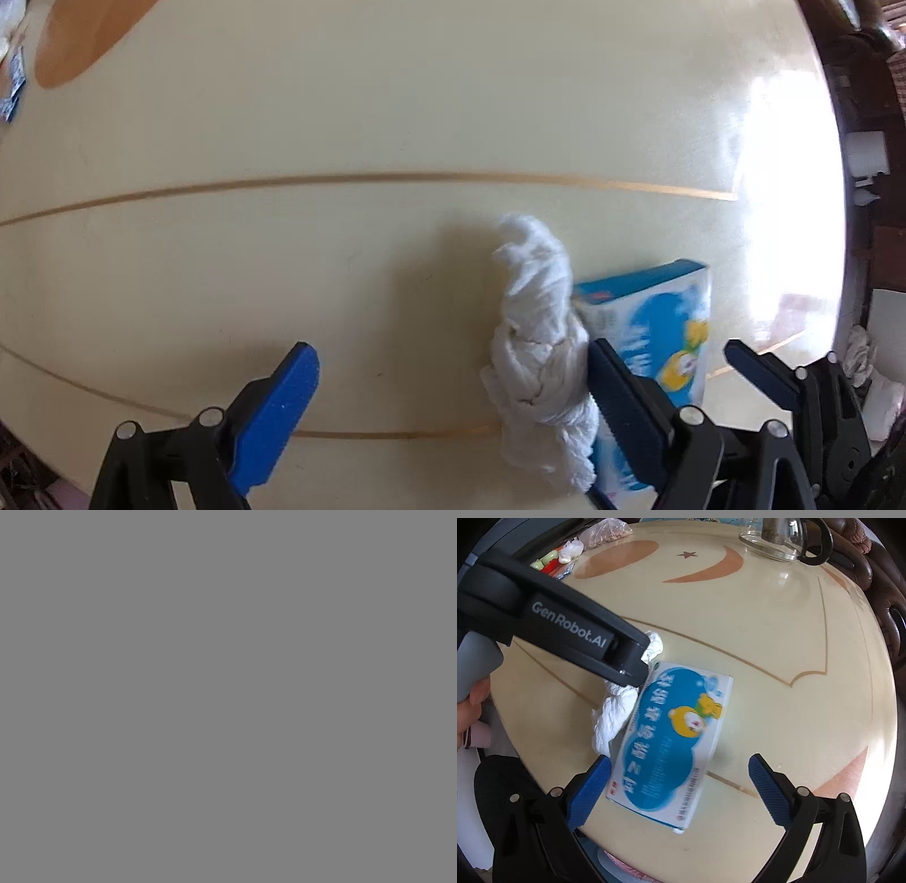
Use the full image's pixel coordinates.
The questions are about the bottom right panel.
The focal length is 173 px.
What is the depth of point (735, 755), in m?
0.12
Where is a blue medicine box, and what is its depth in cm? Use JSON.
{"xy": [673, 742], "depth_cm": 11.0}
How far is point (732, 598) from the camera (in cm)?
17.0
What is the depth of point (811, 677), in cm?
13.2
